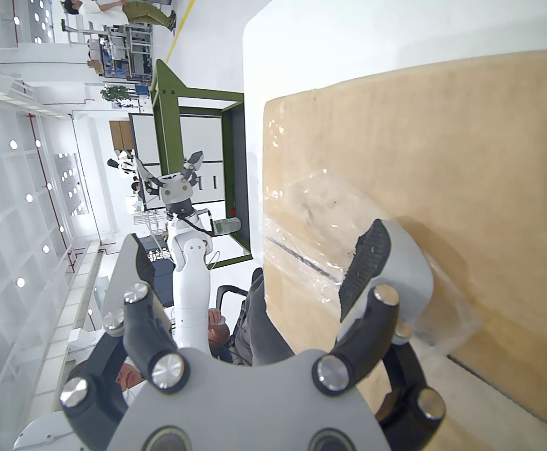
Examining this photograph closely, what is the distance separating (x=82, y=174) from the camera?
16.723 ft

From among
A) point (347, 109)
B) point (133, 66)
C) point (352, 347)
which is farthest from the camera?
point (133, 66)

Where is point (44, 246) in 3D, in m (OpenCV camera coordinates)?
(-5.938, 0.564, 4.895)

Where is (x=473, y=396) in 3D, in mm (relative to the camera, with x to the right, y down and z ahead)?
(88, 75, 89)

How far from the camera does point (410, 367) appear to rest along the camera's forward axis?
7.6cm

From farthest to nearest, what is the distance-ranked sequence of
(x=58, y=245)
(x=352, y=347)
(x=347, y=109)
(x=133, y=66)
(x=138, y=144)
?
(x=58, y=245)
(x=133, y=66)
(x=138, y=144)
(x=347, y=109)
(x=352, y=347)

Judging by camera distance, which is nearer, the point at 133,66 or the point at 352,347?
the point at 352,347

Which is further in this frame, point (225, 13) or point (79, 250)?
point (79, 250)

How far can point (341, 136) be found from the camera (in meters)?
0.120

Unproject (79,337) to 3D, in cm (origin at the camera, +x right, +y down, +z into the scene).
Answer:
(-476.0, 276.8, 473.6)

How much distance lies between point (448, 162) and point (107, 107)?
707.9 cm

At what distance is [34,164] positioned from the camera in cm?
474.8

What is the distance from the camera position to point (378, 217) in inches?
4.41

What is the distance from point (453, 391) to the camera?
3.77 inches

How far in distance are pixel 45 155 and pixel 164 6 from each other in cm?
487.3

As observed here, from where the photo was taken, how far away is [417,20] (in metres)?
0.205

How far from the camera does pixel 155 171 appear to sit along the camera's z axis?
4.918 ft

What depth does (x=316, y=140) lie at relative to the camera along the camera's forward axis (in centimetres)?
13.7

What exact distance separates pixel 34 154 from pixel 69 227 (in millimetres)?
2084

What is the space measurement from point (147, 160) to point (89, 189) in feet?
18.173

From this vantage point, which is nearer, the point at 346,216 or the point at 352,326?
the point at 352,326

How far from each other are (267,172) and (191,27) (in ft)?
11.251

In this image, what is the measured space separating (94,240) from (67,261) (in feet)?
3.124
